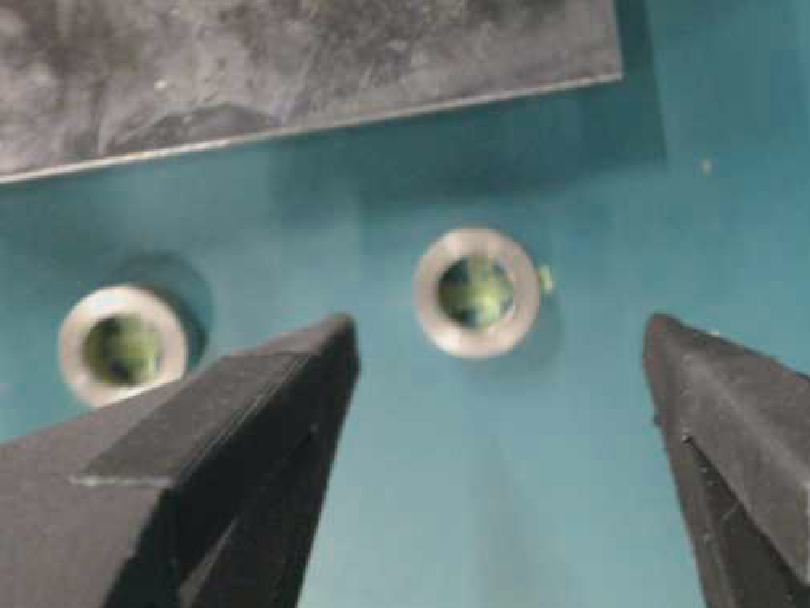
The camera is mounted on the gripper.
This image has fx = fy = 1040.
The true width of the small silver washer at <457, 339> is 1.0 in.
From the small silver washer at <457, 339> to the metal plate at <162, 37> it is 3.0 in.
